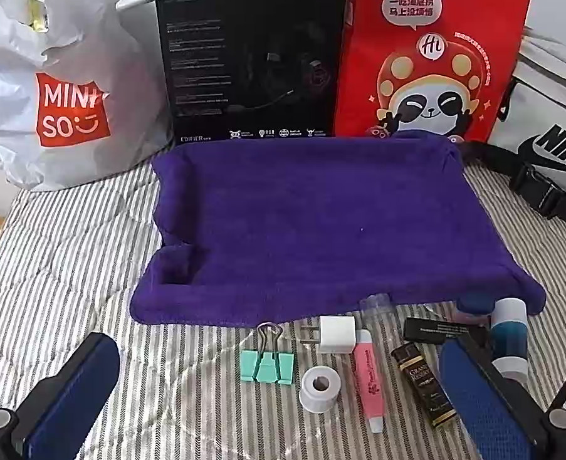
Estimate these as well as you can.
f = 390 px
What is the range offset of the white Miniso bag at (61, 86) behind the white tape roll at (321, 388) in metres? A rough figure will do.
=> 0.06m
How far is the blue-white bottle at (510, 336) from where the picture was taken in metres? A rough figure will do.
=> 0.28m
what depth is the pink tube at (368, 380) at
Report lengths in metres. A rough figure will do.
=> 0.28m
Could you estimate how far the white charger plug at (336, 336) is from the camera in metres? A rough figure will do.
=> 0.30m
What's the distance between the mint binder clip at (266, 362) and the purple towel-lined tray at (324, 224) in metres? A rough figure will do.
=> 0.16m
